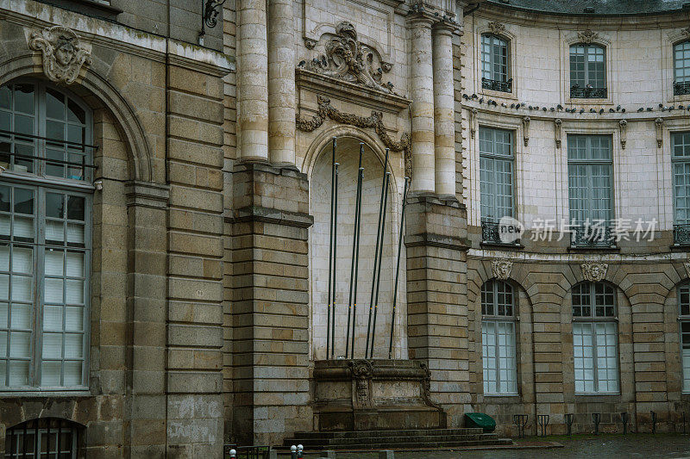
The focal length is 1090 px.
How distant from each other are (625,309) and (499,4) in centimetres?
941

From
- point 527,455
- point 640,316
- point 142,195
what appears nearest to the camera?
point 142,195

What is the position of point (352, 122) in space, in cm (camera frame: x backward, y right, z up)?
(-2545, 17, 250)

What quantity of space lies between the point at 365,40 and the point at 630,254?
10647mm

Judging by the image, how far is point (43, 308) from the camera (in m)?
14.8

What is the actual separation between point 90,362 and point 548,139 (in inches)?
761

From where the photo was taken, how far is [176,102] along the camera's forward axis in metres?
16.2

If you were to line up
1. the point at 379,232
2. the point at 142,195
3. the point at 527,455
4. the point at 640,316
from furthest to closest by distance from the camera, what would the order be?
the point at 640,316, the point at 379,232, the point at 527,455, the point at 142,195

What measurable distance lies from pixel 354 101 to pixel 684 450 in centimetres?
1069

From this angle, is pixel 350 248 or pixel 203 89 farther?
pixel 350 248

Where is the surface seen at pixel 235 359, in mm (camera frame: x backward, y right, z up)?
(-22172, -2224, -2655)

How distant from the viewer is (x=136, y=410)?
15.2 metres

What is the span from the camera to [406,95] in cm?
2708

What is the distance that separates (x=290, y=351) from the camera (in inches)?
891

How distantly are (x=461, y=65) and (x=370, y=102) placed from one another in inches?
185

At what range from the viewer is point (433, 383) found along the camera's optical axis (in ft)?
85.5

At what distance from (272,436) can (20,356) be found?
8256mm

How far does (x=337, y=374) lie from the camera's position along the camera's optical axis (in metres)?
23.4

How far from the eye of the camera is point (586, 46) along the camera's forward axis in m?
32.2

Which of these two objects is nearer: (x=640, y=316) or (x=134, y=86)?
(x=134, y=86)

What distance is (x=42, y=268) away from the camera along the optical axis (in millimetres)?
14883

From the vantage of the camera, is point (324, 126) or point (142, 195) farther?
point (324, 126)

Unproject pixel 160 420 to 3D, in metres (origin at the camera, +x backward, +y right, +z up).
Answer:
(-15.41, -2.61, -2.71)
